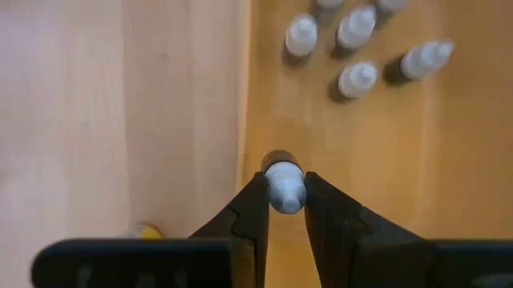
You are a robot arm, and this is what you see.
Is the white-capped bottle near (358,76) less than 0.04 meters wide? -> Yep.
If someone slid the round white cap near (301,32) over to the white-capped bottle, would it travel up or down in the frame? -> Down.
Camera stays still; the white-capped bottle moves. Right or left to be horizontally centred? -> Left.
